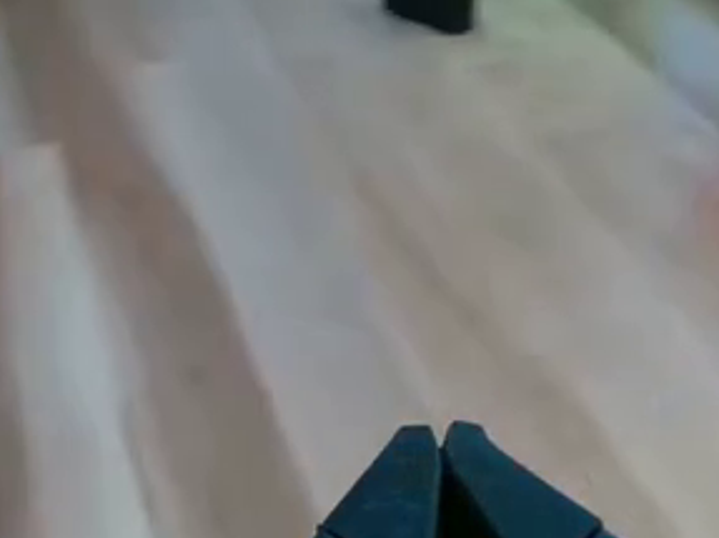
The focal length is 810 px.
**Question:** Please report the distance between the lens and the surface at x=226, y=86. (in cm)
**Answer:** 37.7

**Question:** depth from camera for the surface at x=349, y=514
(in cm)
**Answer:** 7.4

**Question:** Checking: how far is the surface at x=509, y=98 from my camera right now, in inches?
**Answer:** 14.5

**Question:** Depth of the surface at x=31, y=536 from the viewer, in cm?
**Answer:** 21.4

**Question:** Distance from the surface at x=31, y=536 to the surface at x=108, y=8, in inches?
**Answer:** 11.9

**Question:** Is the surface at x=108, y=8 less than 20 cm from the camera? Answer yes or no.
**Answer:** No

